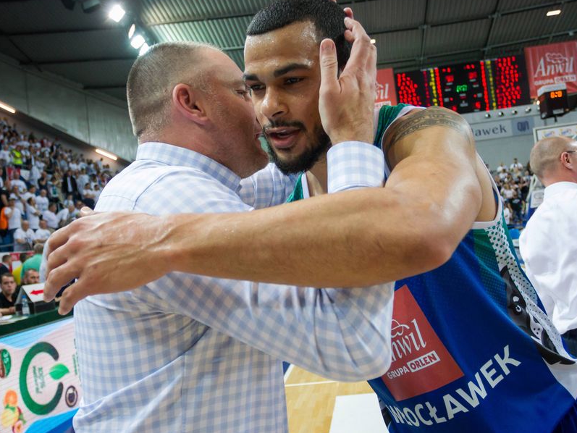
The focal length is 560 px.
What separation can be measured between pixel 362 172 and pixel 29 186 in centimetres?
1548

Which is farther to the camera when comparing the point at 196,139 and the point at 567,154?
the point at 567,154

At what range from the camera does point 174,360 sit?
3.73 feet

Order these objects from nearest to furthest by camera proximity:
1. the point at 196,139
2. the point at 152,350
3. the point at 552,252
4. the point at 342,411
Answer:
the point at 152,350, the point at 196,139, the point at 552,252, the point at 342,411

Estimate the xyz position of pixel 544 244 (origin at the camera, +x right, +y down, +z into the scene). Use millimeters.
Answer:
(1425, 155, 3195)

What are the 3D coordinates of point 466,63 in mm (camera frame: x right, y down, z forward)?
(5419, -4670, 17309)

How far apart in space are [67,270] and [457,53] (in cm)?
2266

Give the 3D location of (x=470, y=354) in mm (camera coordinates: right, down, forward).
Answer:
(480, 363, 1503)

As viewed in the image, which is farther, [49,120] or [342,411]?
[49,120]

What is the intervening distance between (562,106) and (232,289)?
14.6 meters

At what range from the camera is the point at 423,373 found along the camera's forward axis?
1.52 m

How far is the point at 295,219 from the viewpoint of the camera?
97 cm

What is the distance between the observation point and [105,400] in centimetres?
117

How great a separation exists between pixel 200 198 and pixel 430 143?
53cm

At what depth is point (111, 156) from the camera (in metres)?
23.5

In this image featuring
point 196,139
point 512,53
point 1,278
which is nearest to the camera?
point 196,139

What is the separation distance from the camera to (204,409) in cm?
114

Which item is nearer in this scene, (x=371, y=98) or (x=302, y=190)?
(x=371, y=98)

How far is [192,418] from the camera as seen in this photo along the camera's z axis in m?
1.13

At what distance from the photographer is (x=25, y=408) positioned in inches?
191

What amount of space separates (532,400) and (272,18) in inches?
49.6

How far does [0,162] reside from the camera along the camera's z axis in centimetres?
1415

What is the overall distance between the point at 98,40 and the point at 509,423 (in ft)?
58.0
